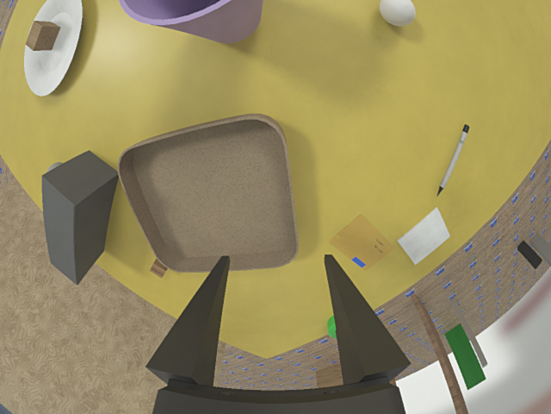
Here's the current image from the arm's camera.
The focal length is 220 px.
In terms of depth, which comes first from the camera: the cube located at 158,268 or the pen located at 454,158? The nearer one is the pen.
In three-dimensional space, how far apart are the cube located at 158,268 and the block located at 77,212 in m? Just about 0.141 meters.
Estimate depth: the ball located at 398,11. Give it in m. Maybe 0.114 meters.
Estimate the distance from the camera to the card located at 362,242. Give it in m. Its depth is about 0.267 meters.
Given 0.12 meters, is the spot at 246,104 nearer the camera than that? No.
